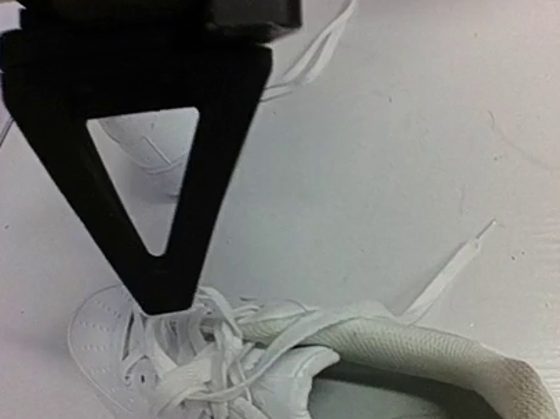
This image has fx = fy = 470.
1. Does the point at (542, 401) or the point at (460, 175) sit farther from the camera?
the point at (460, 175)
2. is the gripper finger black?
Yes, it's black.
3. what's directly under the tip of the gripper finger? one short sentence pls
The laced front part of a white shoe is under the gripper's tip.
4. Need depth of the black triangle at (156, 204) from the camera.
~362 millimeters
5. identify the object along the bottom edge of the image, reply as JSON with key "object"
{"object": "white lace-up shoe"}
